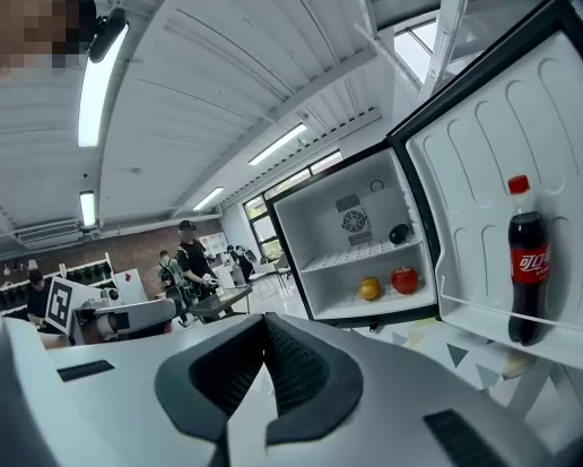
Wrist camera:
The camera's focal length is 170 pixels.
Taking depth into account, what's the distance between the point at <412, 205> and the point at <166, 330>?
About 0.53 m
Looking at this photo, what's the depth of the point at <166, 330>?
About 0.16 m
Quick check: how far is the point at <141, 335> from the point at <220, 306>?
About 1.63 m
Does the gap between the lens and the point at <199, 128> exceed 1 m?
Yes
